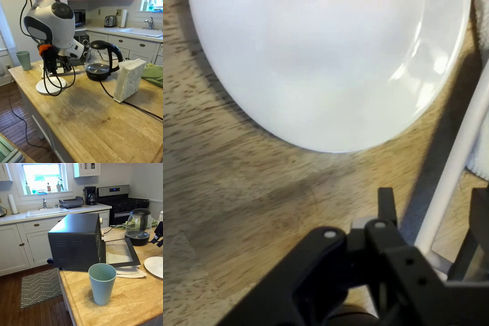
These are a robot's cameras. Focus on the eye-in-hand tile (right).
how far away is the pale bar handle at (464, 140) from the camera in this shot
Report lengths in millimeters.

approx. 243 millimeters

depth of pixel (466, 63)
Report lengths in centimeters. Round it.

approx. 25 centimeters

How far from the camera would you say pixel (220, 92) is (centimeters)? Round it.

approx. 18 centimeters

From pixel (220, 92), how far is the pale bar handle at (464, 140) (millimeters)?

approx. 172 millimeters

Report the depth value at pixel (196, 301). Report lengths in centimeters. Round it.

approx. 23 centimeters

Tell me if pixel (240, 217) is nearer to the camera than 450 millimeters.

yes

